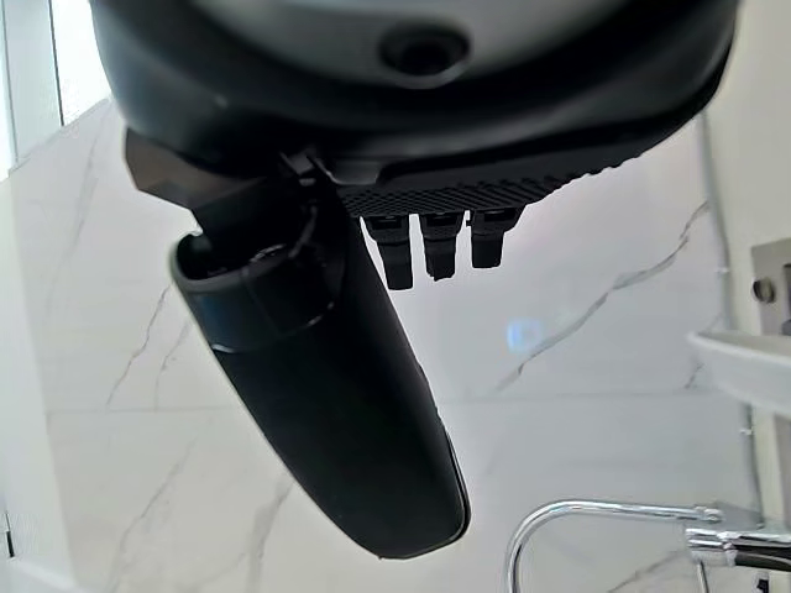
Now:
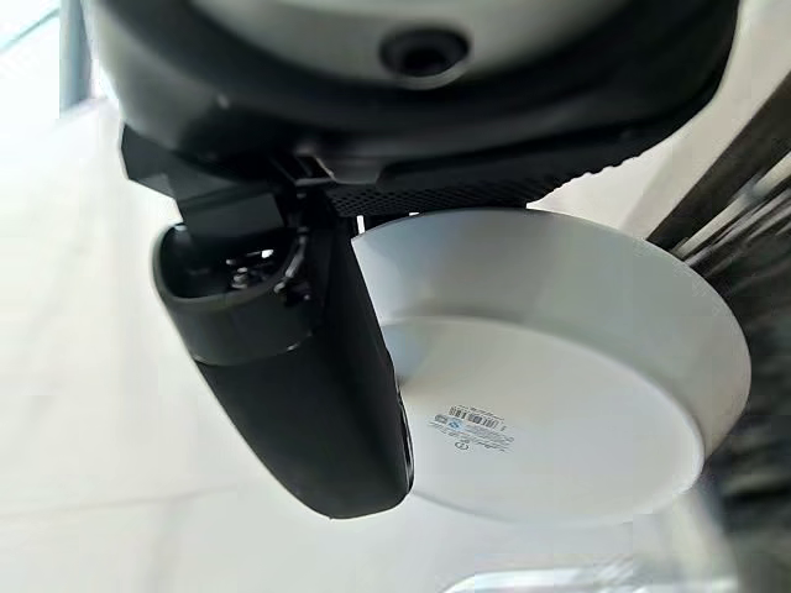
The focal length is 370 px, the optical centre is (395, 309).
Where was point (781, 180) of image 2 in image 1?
out of view
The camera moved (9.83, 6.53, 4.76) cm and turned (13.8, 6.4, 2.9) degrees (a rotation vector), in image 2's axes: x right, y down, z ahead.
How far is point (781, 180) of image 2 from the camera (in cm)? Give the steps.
Same point in image 1: out of view, so can't triangulate
Depth ≈ 17.8 cm
